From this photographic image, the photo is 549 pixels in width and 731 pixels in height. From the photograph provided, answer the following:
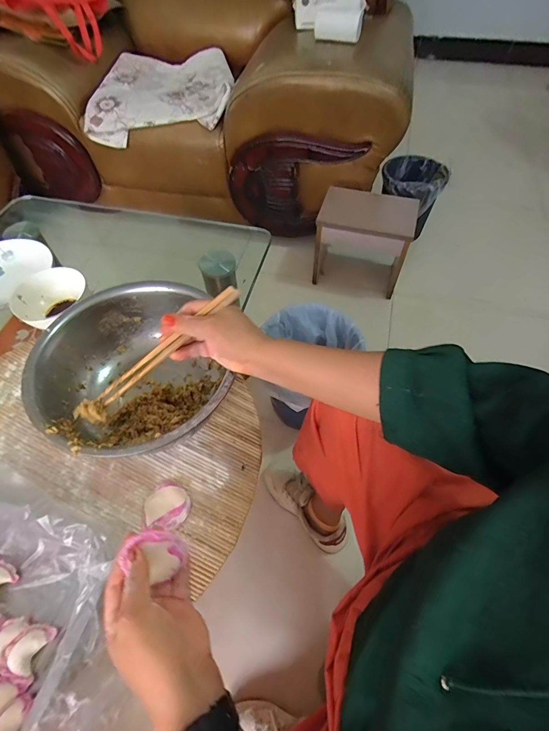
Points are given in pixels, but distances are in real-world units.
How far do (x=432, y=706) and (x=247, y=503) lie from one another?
0.973 feet

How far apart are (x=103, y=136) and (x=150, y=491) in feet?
3.952

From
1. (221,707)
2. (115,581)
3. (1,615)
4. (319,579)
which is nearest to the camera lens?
(221,707)

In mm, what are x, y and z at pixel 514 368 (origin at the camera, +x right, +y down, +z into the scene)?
(234, 3, 349)

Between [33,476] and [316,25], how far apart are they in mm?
1325

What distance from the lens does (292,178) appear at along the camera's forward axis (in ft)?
3.797

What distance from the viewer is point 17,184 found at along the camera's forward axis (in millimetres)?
1301

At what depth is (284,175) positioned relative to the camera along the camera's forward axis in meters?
1.156

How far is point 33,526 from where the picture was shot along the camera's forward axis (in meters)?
0.420

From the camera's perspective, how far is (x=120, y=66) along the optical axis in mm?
1259

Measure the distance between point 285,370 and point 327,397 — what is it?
5.8 centimetres

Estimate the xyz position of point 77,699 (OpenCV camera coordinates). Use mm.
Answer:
(-186, 316, 338)

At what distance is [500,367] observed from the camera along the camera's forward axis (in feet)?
1.153

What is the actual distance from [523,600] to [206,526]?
35.3 cm

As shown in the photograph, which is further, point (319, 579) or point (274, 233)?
point (274, 233)

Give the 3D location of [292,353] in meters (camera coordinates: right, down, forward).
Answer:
(0.021, -0.013, 0.399)

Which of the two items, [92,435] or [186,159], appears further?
[186,159]

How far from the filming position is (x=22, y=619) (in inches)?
15.84

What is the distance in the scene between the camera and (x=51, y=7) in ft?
3.565

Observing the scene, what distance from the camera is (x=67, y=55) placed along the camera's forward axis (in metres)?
1.151

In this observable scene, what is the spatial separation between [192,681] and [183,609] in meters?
0.062

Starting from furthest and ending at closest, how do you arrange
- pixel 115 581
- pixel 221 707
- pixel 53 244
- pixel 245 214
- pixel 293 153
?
pixel 53 244
pixel 245 214
pixel 293 153
pixel 115 581
pixel 221 707
